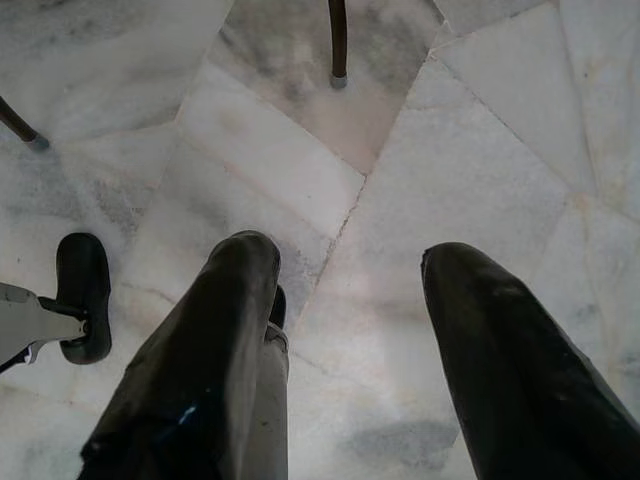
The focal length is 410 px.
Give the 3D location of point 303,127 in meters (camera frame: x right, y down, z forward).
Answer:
(-0.022, -0.177, 0.657)

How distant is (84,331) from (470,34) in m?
0.771

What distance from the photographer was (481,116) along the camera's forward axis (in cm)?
68.1

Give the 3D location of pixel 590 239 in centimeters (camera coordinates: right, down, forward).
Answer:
(48.1, 0.6, 70.0)

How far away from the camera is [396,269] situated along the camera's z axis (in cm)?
67.0

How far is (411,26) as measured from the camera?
66.7cm

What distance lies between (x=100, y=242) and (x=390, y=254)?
465 millimetres

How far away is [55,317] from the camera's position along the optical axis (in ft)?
1.677

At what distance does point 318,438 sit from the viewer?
66.4 cm

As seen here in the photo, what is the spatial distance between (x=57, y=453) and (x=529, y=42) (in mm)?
1026

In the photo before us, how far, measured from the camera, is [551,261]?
695 mm

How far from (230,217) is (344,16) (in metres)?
0.336

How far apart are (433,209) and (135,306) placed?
20.04 inches

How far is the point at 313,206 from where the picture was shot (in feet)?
2.164

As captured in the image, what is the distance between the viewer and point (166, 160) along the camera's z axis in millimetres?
641

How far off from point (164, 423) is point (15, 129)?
643mm

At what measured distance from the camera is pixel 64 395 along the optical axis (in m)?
0.630

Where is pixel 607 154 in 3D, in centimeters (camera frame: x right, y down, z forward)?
(51.4, -14.4, 70.4)
